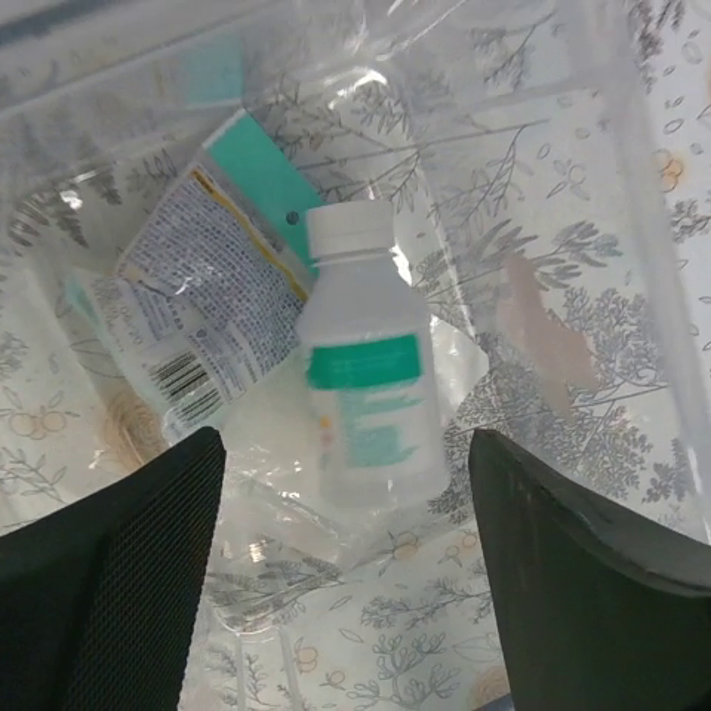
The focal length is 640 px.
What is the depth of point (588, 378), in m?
0.282
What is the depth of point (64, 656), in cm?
6.9
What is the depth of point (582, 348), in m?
0.277
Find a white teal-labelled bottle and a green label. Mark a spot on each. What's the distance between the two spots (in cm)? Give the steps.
White teal-labelled bottle: at (363, 326), depth ≈ 20.2 cm
Green label: at (372, 363), depth ≈ 20.2 cm
Difference in the image plane ≈ 1.2 cm
Depth difference = 20.2 − 20.2 = 0.0 cm
Total distance = √(difference in the image plane² + depth difference²) = √(1.2² + 0.0²) = 1.2 cm
